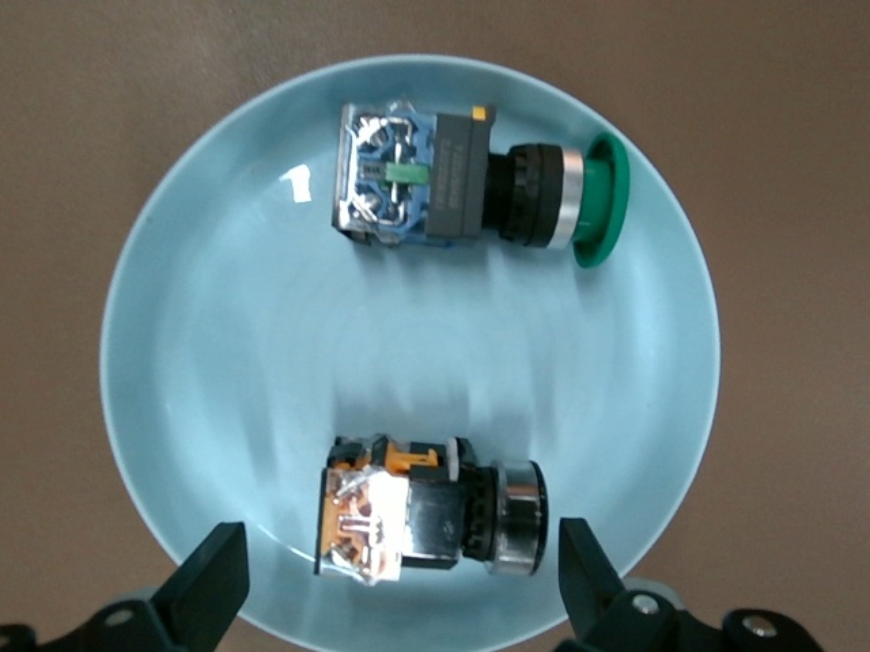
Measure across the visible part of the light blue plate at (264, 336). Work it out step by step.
True span: about 18.3 cm
Edges: (102, 353), (718, 353)
Apparent span = 718 - 102 = 616 px
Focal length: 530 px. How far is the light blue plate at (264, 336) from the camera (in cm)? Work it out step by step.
Distance from the camera = focal length * true span / apparent span = 530 * 18.3 / 616 = 15.7 cm
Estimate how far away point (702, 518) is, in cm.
19.3
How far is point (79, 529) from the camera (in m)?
0.172
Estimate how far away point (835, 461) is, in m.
0.195
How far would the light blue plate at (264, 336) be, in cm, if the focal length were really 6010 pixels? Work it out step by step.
Distance from the camera = focal length * true span / apparent span = 6010 * 18.3 / 616 = 178.5 cm
